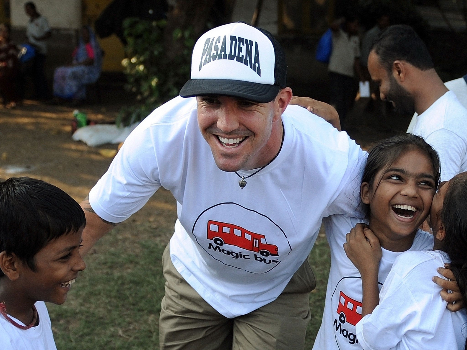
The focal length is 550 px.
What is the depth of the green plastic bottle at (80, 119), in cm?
850.8
